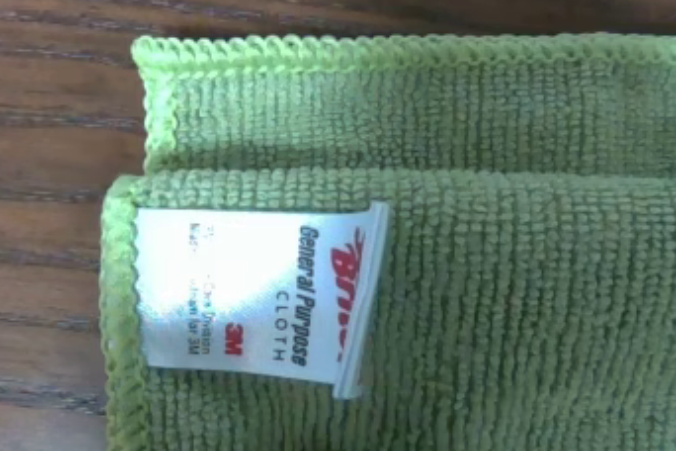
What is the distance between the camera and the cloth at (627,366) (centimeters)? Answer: 8.7cm
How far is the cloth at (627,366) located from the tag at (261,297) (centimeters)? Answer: 5.1cm
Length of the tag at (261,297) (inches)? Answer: 1.3in
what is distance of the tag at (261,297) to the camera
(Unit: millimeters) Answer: 85mm
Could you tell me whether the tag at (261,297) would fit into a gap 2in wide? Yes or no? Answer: yes
